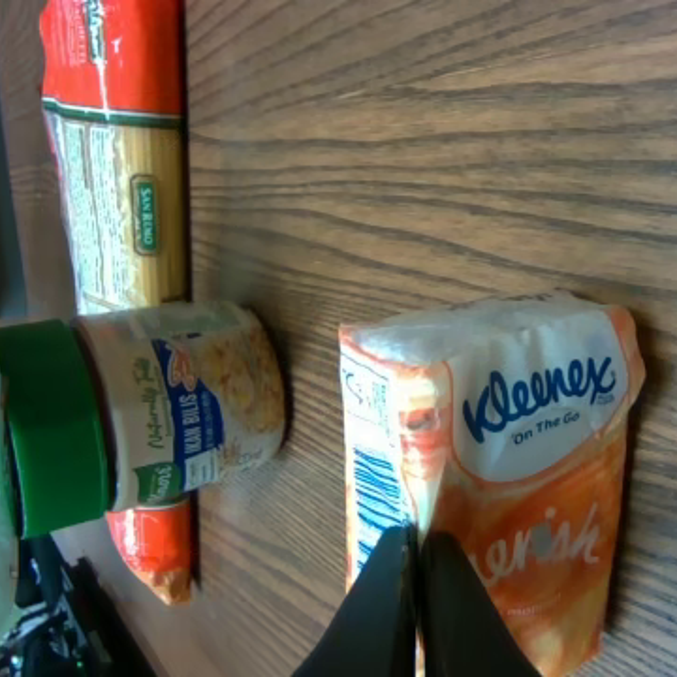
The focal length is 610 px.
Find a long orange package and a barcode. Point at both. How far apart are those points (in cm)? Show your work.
Long orange package: pixel (491, 384), depth ≈ 9.1 cm
Barcode: pixel (378, 486), depth ≈ 9.7 cm
Difference in the image plane ≈ 2.4 cm
Depth difference = 9.7 − 9.1 = 0.6 cm
Distance = √(difference in the image plane² + depth difference²) = √(2.4² + 0.6²) = 2.5 cm
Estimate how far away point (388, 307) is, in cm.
16.8
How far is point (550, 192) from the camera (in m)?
0.123
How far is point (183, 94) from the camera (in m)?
0.247
